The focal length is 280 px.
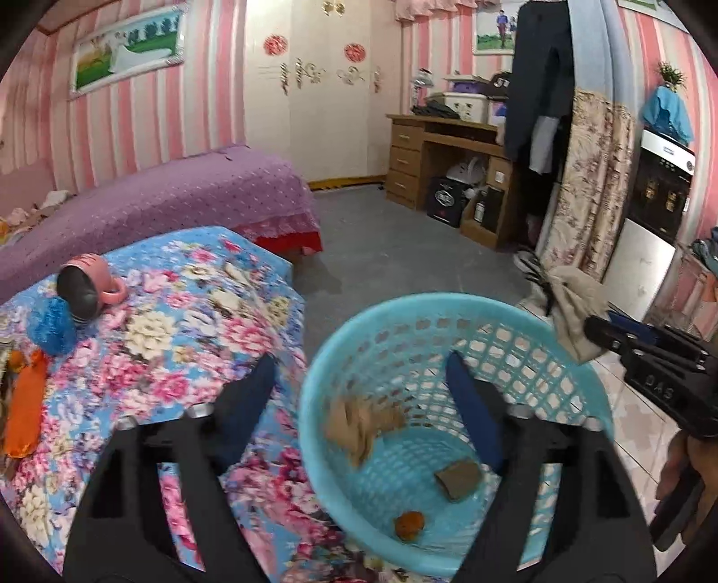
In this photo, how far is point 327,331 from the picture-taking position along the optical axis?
3.127 feet

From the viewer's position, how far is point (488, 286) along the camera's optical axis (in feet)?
3.99

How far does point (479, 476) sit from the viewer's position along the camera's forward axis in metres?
0.28

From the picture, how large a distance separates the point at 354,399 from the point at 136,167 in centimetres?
302.4

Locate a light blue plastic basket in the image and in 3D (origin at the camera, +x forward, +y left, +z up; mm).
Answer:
(556, 358), at (215, -194, -72)

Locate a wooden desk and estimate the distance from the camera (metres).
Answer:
[444, 157], 1.867 metres

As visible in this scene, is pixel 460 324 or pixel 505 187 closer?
pixel 460 324

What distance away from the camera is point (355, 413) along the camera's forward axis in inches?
10.16

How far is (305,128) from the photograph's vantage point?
83.56 inches

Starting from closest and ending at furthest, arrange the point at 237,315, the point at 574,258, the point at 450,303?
the point at 237,315, the point at 450,303, the point at 574,258

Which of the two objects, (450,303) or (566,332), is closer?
(566,332)

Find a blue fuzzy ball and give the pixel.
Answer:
[51, 325]

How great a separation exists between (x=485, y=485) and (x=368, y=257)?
123.0cm

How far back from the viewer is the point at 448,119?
4.939ft

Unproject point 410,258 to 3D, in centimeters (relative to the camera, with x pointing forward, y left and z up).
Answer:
(141.1, -26.8, 13.7)

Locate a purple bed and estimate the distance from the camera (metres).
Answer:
[156, 197], 0.756 metres

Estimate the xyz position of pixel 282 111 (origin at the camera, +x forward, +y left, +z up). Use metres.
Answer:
(1.938, 0.640, 1.461)

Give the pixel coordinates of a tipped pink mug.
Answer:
(92,287)

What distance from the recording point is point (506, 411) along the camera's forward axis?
7.0 cm

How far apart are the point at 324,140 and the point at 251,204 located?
1697 mm

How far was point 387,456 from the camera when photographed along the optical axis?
338 mm

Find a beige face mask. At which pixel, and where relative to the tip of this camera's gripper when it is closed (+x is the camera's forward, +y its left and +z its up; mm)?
(572,309), offset (34, -162, 16)

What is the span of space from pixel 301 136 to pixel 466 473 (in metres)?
2.51
